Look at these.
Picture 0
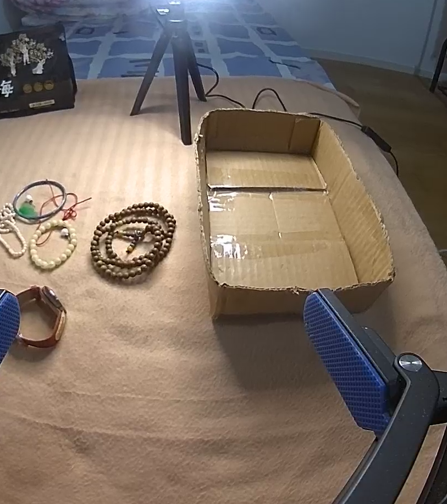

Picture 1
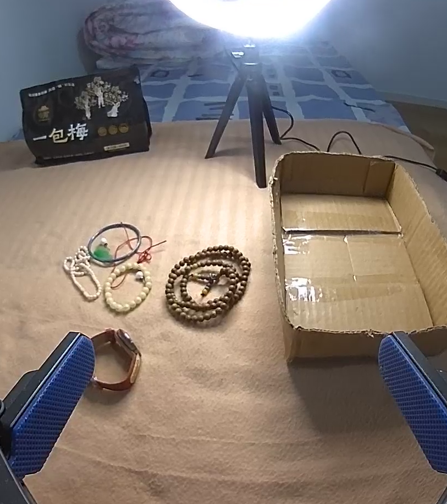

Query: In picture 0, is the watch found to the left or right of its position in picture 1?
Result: left
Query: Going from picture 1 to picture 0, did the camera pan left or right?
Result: right
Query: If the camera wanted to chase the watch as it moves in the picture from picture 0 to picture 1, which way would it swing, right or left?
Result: right
